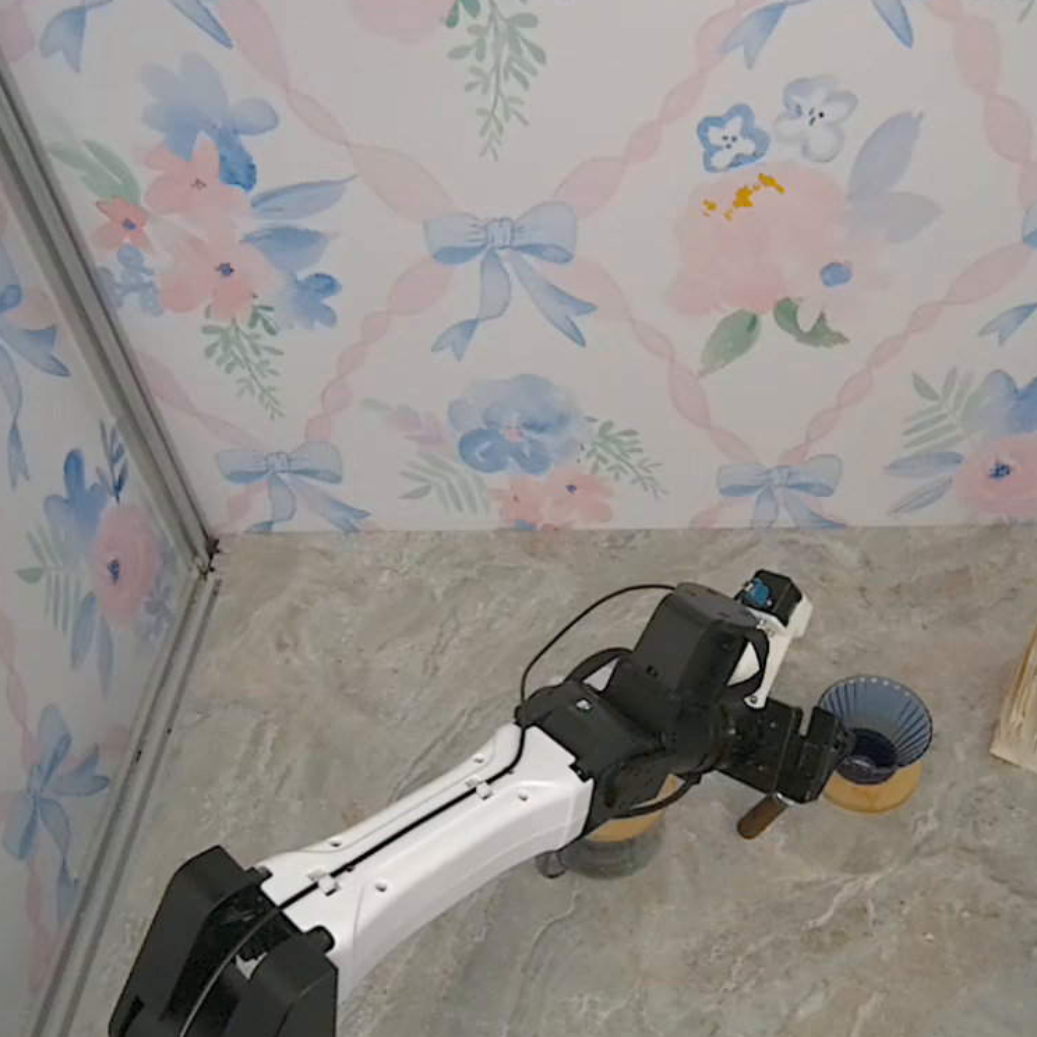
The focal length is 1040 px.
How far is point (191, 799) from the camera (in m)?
1.014
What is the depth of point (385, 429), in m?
1.140
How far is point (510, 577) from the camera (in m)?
1.201
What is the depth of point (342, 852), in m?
0.495
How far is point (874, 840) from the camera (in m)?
0.993
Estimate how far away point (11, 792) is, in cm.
90.4
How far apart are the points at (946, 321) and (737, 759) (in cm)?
57.5
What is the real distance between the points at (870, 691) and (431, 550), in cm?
56.7
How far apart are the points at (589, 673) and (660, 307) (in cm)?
52.3
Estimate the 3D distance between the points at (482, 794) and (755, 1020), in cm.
45.3
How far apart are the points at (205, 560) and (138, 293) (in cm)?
33.1
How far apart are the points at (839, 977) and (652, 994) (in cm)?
16.4
